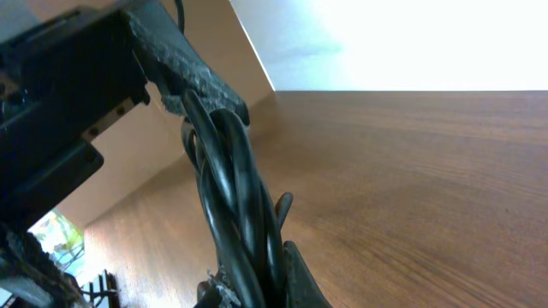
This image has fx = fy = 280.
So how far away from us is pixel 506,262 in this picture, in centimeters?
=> 28.7 cm
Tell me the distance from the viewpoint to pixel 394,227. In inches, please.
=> 14.9 in
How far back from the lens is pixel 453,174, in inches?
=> 16.0 in
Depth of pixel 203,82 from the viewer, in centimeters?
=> 13.1 cm
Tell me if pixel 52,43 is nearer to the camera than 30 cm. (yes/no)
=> yes
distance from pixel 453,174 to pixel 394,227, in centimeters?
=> 12.5 cm
